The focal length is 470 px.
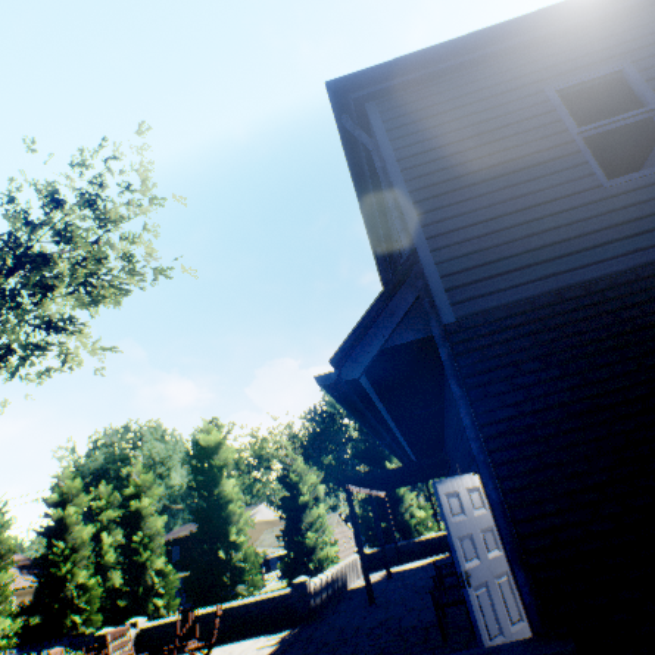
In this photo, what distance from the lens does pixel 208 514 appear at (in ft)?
98.9

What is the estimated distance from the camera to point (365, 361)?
4.97 m

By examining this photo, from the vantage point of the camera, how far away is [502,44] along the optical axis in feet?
18.5

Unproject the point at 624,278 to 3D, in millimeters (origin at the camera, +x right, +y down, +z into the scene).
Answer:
(2930, -490, 4554)

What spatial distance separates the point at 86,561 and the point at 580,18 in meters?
39.0

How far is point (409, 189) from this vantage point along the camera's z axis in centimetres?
544

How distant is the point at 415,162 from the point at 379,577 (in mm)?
17742

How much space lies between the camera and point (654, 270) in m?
4.52

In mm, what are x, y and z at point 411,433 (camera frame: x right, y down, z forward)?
(1965, 2416, 11152)

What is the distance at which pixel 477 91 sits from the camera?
18.7 ft

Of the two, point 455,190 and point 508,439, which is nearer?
point 508,439

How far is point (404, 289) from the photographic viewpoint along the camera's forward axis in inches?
202

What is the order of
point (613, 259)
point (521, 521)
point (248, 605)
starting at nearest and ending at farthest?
1. point (521, 521)
2. point (613, 259)
3. point (248, 605)

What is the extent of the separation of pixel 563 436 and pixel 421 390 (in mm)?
3166

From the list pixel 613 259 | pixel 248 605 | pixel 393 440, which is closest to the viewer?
pixel 613 259

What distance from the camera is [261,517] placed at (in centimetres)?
6713

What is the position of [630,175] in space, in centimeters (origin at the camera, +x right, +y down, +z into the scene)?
(326, -163, 487)

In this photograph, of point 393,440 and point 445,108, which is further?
point 393,440

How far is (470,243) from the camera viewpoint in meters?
5.04

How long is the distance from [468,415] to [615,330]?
5.28 feet

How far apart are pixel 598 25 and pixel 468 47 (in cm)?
173

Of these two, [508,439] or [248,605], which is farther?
[248,605]

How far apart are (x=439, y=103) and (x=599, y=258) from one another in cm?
275
